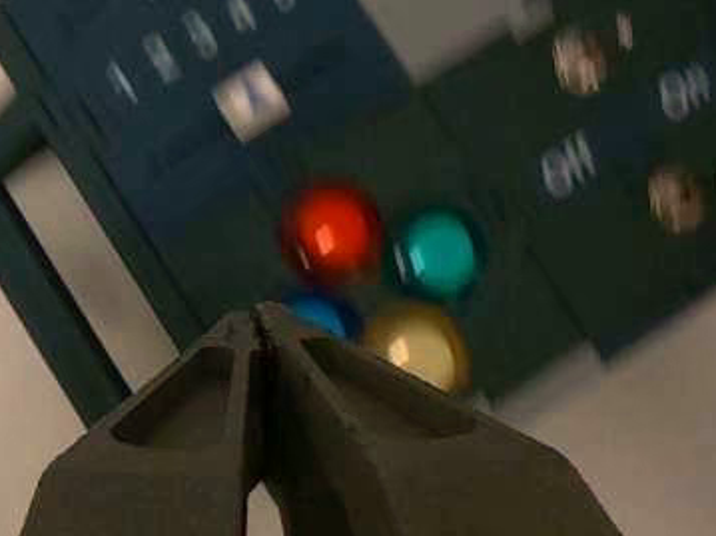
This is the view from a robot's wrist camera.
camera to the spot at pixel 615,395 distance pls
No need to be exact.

15 in.

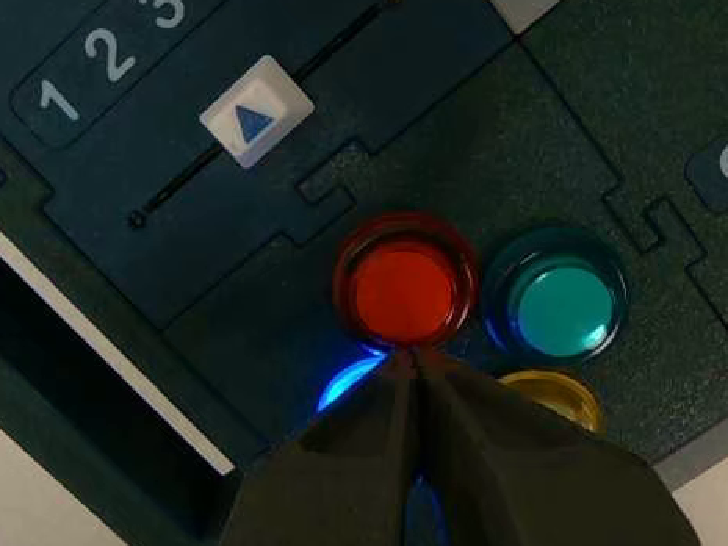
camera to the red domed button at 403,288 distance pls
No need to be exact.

5 in.

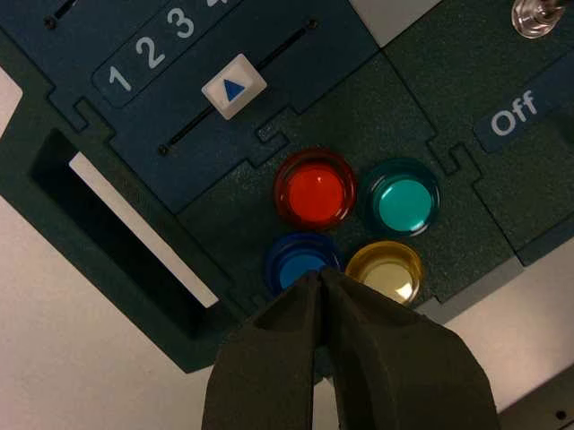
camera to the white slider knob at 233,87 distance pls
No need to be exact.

5 in.

